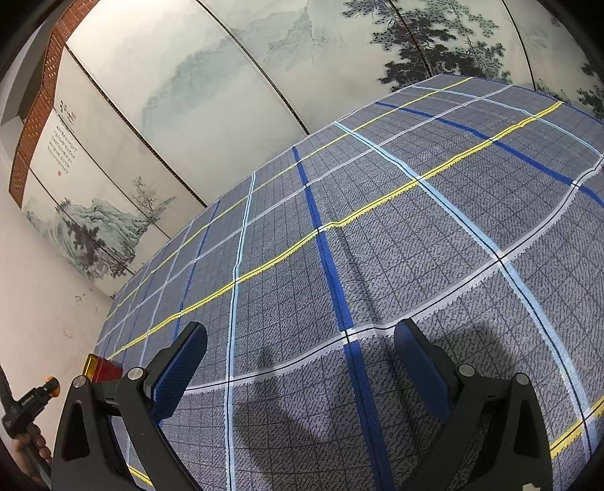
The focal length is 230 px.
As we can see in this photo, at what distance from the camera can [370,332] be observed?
12.0 centimetres

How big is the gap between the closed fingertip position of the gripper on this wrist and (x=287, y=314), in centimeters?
4.4

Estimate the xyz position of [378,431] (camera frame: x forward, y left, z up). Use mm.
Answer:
(81, -36, -81)

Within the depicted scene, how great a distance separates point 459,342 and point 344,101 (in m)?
0.80

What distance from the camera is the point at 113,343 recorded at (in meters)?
0.41

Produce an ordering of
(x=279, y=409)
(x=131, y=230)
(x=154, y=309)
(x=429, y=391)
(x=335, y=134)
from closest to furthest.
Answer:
1. (x=429, y=391)
2. (x=279, y=409)
3. (x=154, y=309)
4. (x=335, y=134)
5. (x=131, y=230)

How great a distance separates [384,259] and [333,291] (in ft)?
0.14

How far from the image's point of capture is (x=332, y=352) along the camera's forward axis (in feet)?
0.41

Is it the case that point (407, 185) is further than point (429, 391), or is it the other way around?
point (407, 185)

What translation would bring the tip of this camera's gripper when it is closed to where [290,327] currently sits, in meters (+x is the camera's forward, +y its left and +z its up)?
(0.032, 0.009, -0.014)

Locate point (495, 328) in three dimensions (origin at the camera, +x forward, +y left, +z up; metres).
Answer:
(0.081, -0.097, -0.035)

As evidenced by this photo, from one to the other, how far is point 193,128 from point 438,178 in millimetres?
824

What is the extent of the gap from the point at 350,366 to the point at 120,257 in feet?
5.60

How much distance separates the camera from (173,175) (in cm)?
80.9

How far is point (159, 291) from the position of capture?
15.06 inches

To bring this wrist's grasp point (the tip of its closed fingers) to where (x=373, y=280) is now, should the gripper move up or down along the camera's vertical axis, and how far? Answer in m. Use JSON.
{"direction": "up", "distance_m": 0.021}

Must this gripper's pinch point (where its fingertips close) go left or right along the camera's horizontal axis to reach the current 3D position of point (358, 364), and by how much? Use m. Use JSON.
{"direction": "right", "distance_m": 0.029}

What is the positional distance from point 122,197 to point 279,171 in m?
1.16

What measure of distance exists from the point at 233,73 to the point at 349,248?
0.77 meters

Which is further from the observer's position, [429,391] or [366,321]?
[366,321]

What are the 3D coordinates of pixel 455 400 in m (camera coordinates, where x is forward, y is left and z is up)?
(0.051, -0.049, -0.046)

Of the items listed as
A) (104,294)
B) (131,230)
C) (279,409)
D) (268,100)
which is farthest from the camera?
(104,294)

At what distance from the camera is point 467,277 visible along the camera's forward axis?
10.7 centimetres

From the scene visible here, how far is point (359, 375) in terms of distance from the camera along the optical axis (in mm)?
106

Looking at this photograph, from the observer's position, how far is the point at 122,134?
0.65 metres

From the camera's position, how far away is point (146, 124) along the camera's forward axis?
629 mm

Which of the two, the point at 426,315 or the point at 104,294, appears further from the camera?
the point at 104,294
